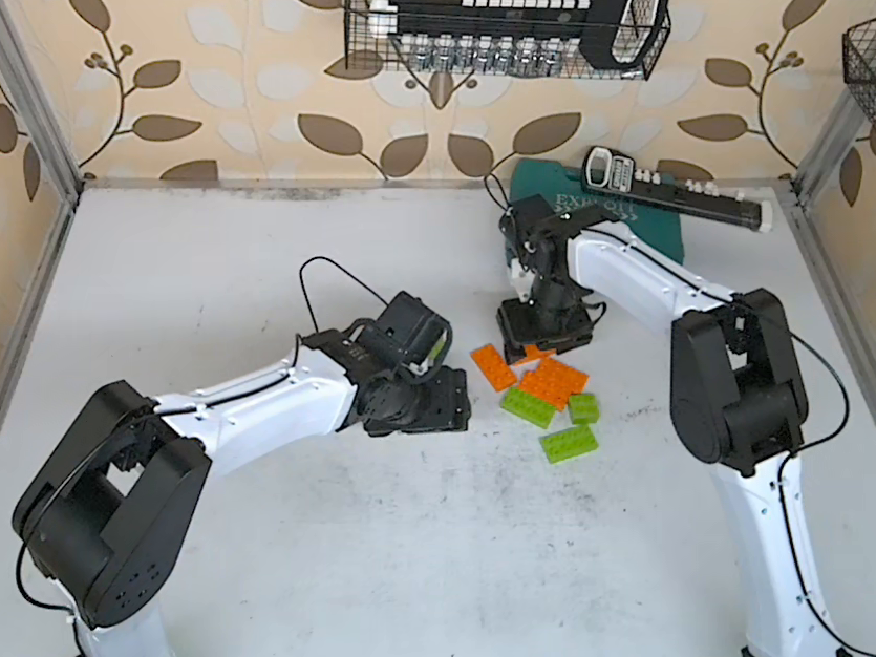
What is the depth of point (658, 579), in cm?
84.7
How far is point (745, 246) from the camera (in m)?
1.110
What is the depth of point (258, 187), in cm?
123.8
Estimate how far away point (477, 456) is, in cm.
94.4
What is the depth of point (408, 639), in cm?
81.7
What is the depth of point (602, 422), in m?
0.973
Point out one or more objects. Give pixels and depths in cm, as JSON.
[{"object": "socket rail on case", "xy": [604, 169], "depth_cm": 116.1}]
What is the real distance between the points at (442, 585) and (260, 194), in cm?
64.7
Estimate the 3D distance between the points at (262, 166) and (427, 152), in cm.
26.5
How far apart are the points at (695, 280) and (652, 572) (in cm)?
38.3
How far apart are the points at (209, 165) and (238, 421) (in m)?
0.778
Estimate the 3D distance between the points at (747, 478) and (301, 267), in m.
0.452
